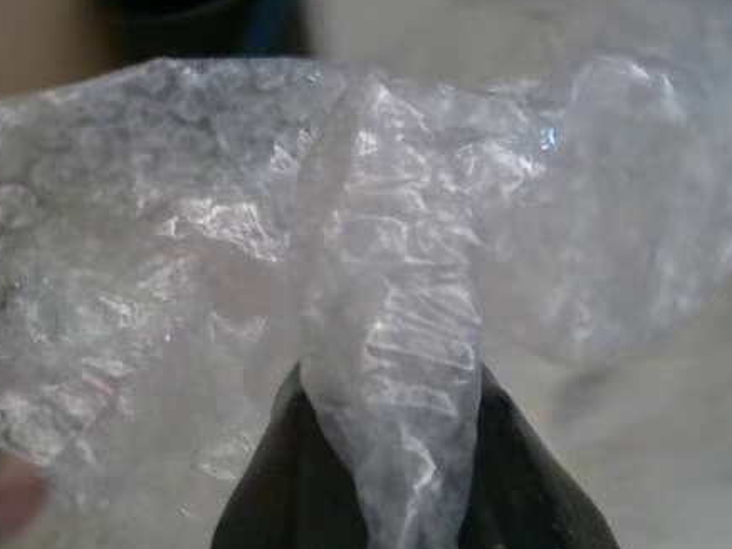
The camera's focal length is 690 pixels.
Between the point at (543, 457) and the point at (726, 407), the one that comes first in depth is the point at (543, 457).
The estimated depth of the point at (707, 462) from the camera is 0.802 metres.
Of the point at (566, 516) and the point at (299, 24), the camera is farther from the point at (299, 24).
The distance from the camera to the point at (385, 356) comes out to 0.068 metres.
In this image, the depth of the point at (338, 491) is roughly 0.063 metres.
